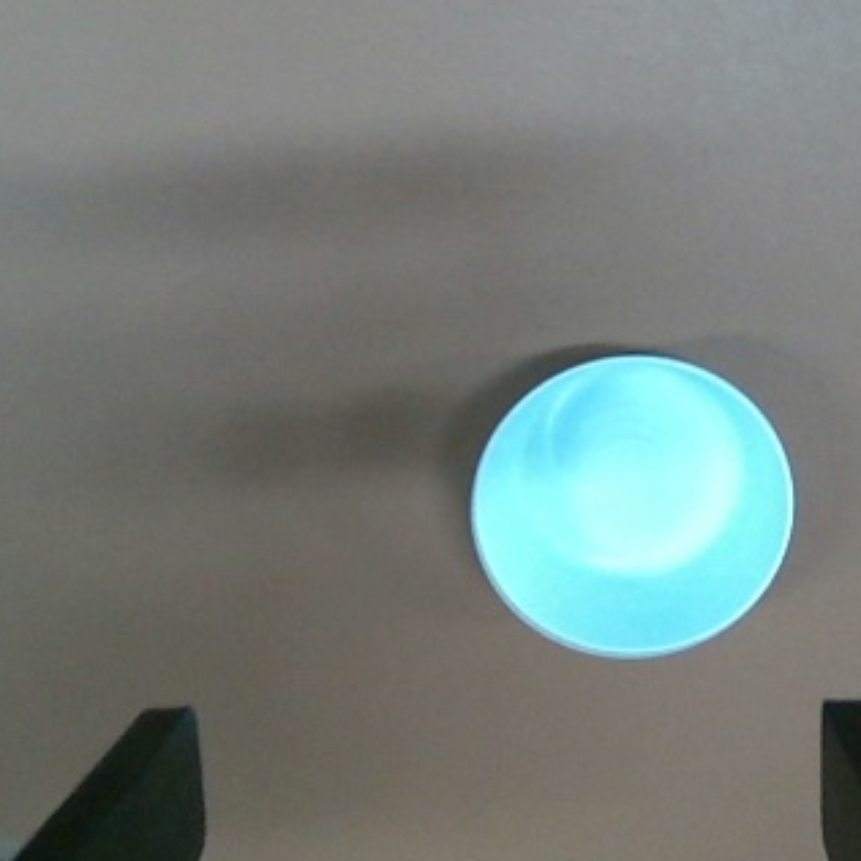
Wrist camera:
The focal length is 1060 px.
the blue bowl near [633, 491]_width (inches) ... 4.8
